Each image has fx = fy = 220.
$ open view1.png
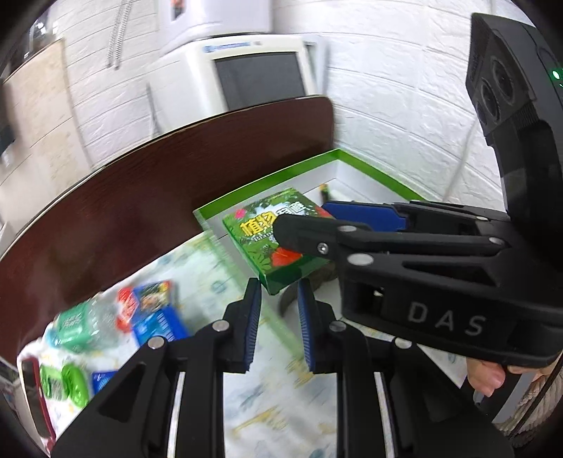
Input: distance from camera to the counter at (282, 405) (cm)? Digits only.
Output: 16.2
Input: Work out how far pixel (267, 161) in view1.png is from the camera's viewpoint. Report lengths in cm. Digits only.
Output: 31.1
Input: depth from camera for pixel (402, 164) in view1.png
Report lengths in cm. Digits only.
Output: 32.1
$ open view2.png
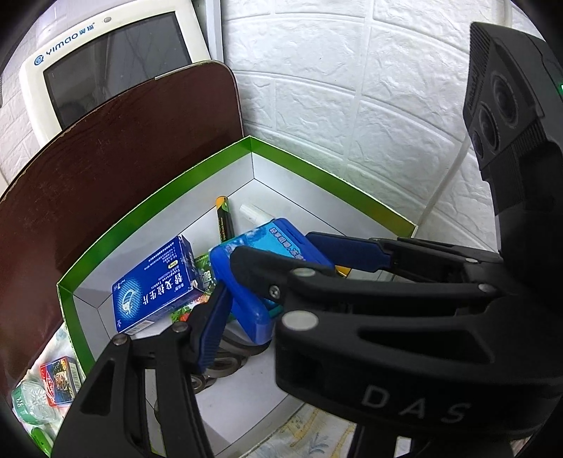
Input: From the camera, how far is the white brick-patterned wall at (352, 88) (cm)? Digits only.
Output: 15.8
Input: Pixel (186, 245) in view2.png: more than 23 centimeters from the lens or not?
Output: No.
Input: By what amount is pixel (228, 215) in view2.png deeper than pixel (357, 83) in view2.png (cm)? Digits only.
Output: 8.7
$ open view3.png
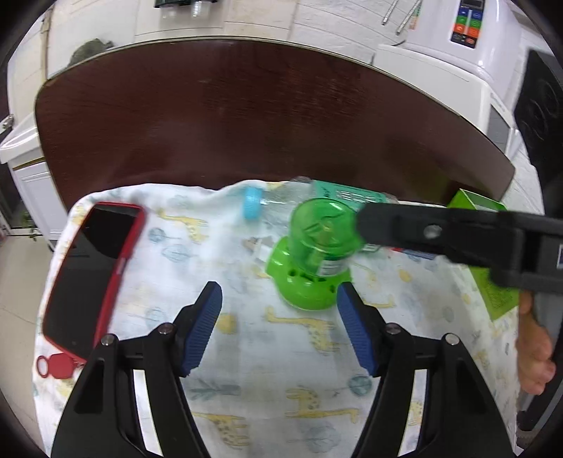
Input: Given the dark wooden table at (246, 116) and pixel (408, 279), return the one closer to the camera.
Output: dark wooden table at (246, 116)
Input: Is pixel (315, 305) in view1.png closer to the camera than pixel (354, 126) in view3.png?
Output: Yes.
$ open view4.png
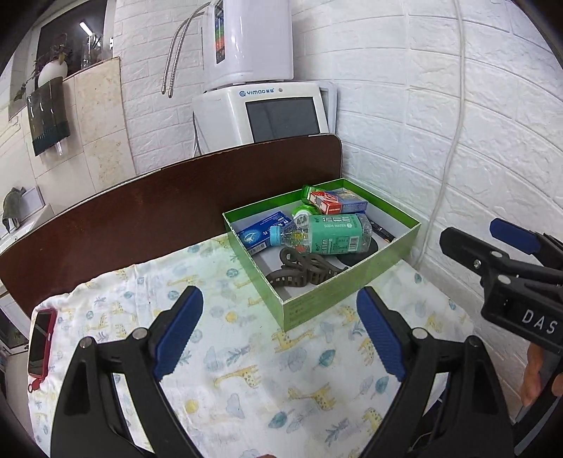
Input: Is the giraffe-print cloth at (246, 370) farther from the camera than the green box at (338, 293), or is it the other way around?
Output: green box
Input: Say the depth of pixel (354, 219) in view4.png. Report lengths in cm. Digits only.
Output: 31.9
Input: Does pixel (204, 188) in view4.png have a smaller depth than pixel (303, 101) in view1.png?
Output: No.
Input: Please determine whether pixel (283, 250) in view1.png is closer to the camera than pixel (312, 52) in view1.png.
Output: Yes.
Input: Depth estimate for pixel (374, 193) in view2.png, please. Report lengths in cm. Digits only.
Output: 22.3
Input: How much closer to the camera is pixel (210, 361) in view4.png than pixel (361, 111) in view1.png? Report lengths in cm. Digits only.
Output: 10.6
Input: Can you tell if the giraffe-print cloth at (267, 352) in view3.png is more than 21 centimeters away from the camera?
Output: No.
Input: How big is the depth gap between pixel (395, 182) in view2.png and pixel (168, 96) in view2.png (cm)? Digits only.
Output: 4.5
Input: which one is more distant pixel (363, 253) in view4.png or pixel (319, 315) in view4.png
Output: pixel (363, 253) in view4.png
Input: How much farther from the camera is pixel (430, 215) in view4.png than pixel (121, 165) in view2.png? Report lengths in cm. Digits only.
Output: 18.4
